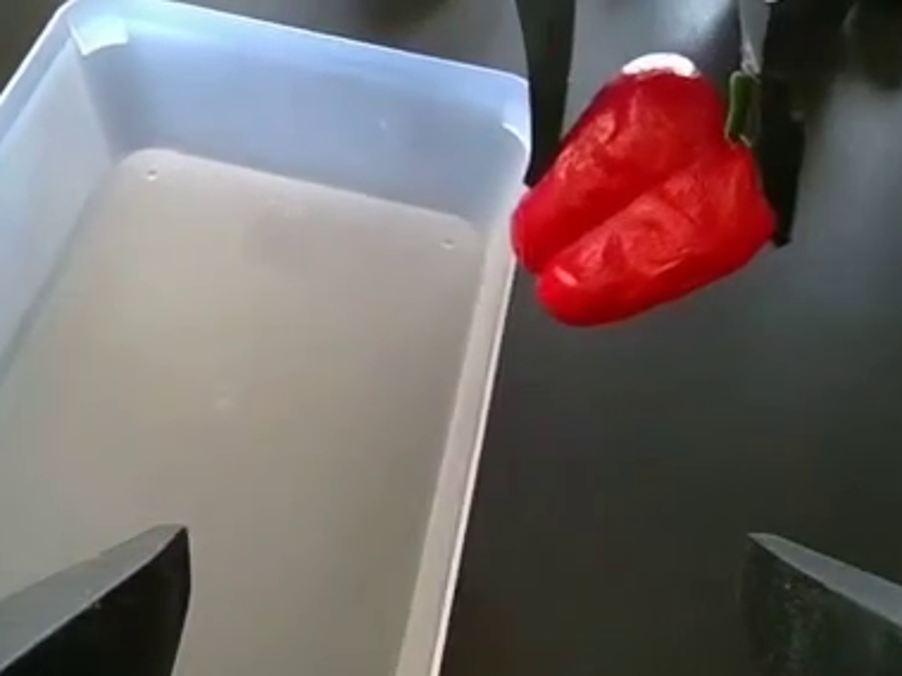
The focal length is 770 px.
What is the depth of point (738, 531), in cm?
27.1
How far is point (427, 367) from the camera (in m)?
0.287
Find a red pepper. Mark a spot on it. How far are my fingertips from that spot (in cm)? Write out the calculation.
Where the fingertips would meet: at (444, 572), depth ~ 11.0 cm
Red pepper: at (643, 217), depth ~ 21.3 cm
Ahead = object depth - fingertip depth = 21.3 - 11.0 = 10.3 cm
Right of the fingertips ~ 6.5 cm
Down from the fingertips ~ -8.0 cm
Distance = sqrt(ahead**2 + right**2 + down**2) = sqrt(10.3**2 + 6.5**2 + (-8.0)**2) = 14.6 cm
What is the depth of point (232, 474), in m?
0.264
